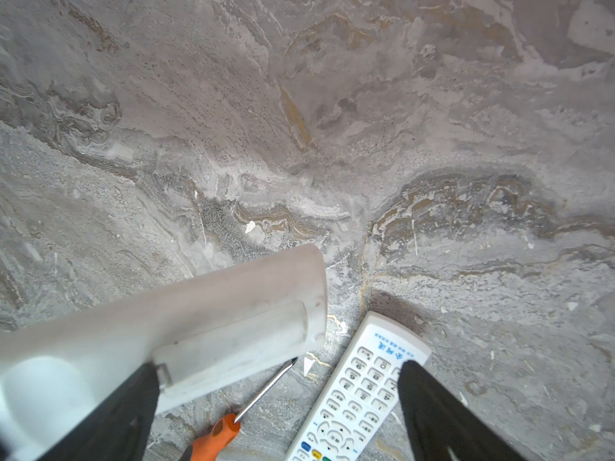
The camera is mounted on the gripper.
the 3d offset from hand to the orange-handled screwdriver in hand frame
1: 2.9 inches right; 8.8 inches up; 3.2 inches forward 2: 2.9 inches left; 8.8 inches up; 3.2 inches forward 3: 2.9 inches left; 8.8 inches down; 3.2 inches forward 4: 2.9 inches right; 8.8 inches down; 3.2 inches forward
3: 2.9 inches left; 8.8 inches down; 3.2 inches forward
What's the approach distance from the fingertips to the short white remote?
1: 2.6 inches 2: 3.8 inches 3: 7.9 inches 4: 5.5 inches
1: 2.6 inches
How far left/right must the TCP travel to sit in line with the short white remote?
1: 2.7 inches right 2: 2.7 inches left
1: 2.7 inches right
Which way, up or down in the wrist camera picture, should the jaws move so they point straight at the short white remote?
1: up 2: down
2: down
